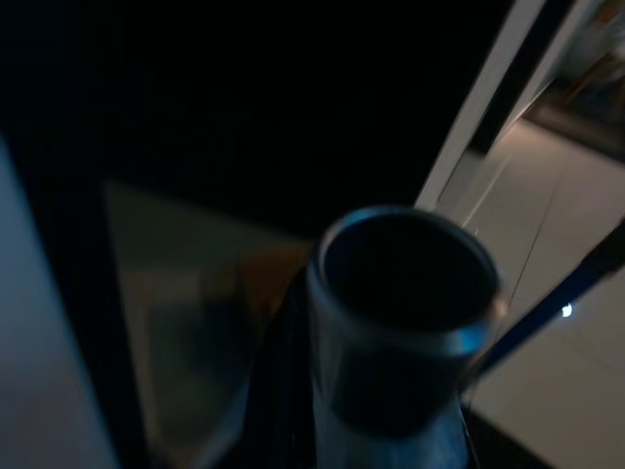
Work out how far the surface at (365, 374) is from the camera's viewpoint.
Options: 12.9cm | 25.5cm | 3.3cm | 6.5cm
6.5cm
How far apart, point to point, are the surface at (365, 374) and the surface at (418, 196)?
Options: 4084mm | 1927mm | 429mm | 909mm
909mm
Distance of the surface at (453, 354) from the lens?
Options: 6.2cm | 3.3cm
6.2cm
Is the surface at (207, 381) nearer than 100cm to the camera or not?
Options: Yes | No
Yes
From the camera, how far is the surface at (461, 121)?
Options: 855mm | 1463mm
855mm
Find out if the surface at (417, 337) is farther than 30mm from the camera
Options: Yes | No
Yes
